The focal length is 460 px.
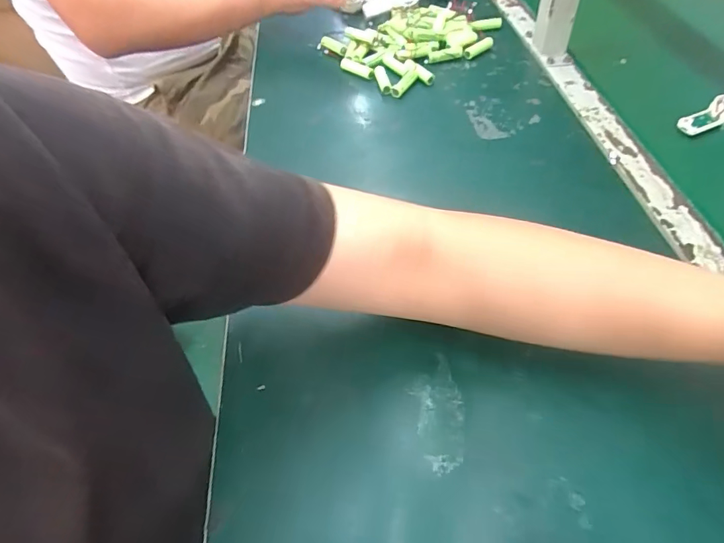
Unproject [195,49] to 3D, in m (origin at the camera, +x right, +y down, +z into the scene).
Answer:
(-0.305, -0.411, 0.852)

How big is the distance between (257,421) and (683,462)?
29.1cm

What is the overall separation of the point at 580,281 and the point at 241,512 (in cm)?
25.7

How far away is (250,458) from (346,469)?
66 mm

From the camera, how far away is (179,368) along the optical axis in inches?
11.42

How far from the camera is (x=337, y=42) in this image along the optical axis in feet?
2.091

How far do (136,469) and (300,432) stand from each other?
0.331 ft

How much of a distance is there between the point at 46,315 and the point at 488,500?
0.264 metres

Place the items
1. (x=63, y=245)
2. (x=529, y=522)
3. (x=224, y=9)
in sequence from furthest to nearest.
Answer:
1. (x=224, y=9)
2. (x=529, y=522)
3. (x=63, y=245)

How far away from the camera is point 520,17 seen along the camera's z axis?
27.89 inches

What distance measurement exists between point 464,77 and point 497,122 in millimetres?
99

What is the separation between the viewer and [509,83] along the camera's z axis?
575mm

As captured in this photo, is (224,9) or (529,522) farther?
(224,9)

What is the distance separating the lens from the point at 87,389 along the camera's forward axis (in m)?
0.244

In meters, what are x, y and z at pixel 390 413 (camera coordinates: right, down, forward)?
(0.022, 0.101, 0.333)

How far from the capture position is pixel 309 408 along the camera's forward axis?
34.5 centimetres

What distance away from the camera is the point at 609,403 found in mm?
312

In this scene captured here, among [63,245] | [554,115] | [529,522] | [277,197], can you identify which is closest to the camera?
[63,245]

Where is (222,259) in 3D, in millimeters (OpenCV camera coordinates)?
(-73, -7, 250)

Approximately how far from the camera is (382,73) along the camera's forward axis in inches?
22.97

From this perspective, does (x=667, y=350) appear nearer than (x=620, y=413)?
Yes

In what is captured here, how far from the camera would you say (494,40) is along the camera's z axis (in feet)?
2.055

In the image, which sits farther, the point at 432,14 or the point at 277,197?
the point at 432,14
